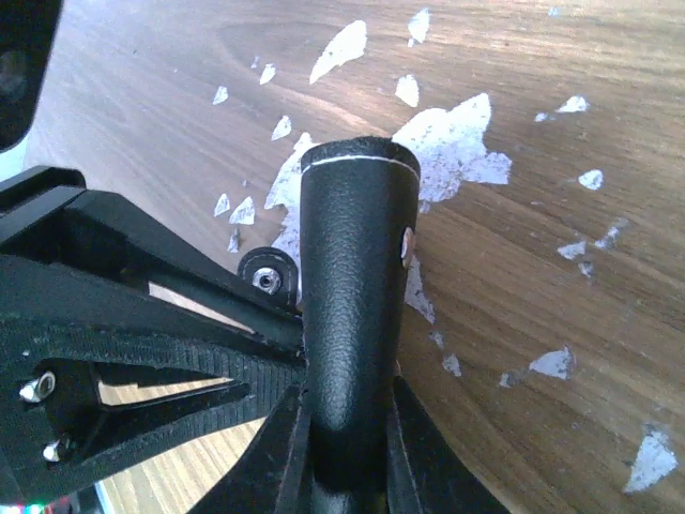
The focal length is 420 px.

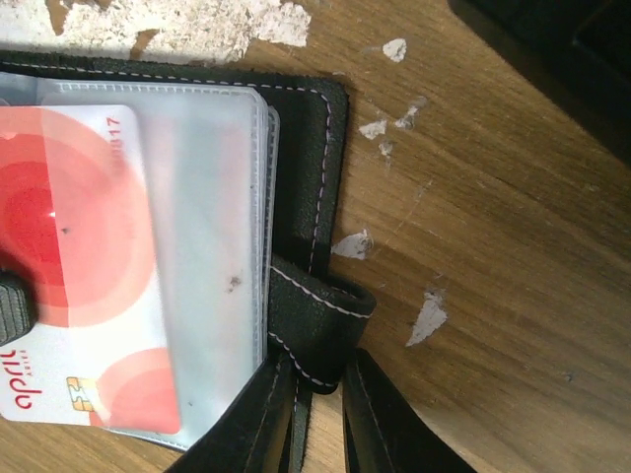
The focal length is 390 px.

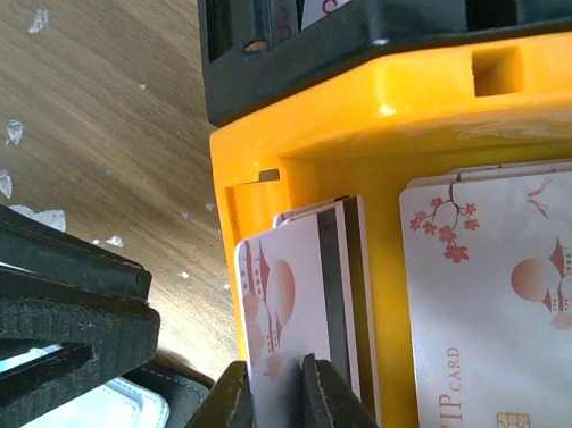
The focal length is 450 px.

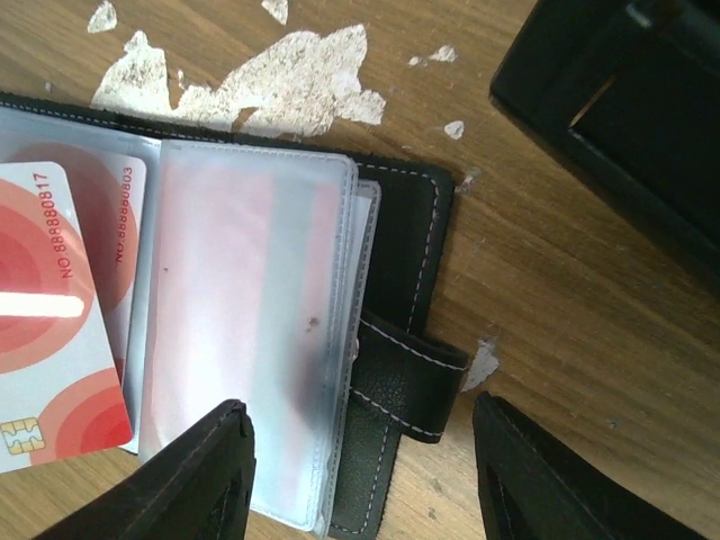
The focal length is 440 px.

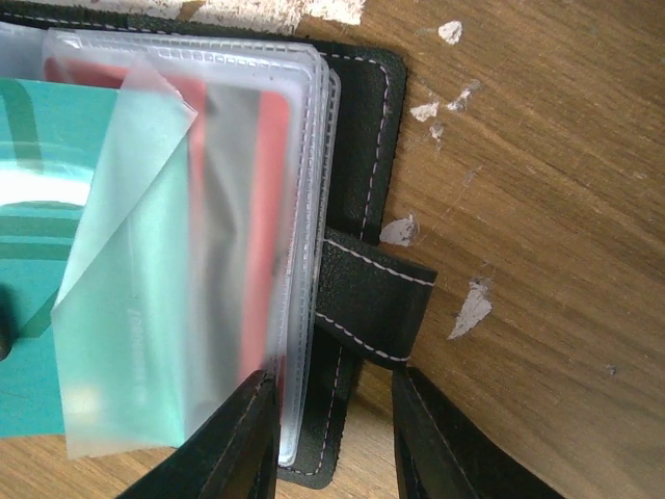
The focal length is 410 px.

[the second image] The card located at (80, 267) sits 9.1 cm from the camera.
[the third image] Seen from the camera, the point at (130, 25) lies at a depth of 15.1 cm.
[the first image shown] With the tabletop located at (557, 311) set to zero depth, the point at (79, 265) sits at 2.7 cm.
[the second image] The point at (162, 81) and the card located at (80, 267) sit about 4.7 cm from each other.
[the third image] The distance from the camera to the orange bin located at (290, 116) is 8.5 cm.
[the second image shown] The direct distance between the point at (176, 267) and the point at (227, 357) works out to 2.3 cm.
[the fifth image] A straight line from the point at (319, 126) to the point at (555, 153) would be 4.8 cm long.
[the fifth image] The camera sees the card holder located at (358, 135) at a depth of 8.4 cm.
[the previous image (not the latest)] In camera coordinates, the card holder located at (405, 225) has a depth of 10.7 cm.
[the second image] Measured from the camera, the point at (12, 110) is 8.3 cm away.
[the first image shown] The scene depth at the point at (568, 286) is 9.3 cm.
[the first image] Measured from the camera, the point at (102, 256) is 12.0 cm away.
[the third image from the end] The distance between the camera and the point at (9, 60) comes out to 15.6 cm.
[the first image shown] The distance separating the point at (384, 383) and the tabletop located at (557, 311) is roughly 4.8 cm.
